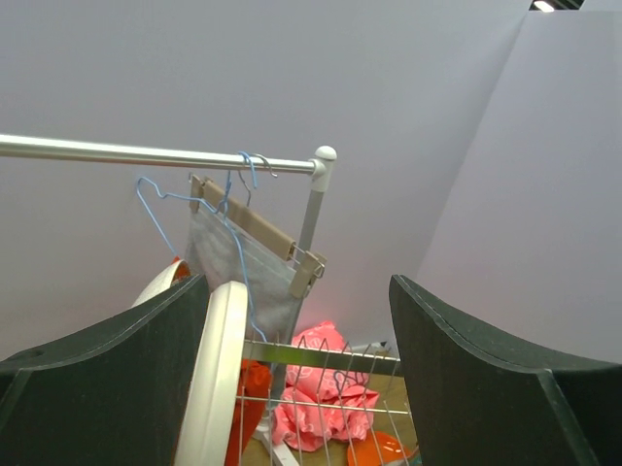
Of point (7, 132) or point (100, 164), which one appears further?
point (100, 164)

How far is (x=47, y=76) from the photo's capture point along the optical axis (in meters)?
0.512

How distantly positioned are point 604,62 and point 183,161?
0.781 meters

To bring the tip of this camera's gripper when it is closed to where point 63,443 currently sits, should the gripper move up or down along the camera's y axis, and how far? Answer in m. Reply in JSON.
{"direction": "down", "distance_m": 0.018}

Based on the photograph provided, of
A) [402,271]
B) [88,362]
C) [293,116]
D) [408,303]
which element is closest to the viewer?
[88,362]

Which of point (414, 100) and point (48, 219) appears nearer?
point (48, 219)

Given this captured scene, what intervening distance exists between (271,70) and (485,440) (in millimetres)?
670

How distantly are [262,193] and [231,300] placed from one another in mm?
503

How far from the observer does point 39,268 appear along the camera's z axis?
624 mm

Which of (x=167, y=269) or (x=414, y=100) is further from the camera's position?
(x=414, y=100)

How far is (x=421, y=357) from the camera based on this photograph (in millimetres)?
109

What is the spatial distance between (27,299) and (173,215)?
10.97 inches

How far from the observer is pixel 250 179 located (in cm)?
72.9

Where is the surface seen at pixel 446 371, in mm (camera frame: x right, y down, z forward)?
(31, 31, 88)

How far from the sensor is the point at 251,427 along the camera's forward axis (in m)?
0.499

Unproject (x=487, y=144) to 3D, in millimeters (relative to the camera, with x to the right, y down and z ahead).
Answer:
(417, -224, 907)

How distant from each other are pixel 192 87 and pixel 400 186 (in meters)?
0.522

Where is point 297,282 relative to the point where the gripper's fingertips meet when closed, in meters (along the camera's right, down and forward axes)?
(-0.012, 0.035, 0.300)

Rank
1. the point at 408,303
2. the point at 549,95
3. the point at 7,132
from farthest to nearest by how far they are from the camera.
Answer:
the point at 549,95
the point at 7,132
the point at 408,303

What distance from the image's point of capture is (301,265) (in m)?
0.446

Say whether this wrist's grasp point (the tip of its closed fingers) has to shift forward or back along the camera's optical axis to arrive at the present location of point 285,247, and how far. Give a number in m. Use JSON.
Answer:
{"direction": "forward", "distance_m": 0.316}

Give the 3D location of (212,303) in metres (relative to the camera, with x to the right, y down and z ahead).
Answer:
(-0.075, 0.048, 0.280)

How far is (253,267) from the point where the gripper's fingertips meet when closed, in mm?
361

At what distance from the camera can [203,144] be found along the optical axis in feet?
2.143

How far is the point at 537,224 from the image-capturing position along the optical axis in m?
0.809

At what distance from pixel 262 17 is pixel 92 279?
53.2 cm

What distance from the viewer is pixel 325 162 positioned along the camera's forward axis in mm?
536
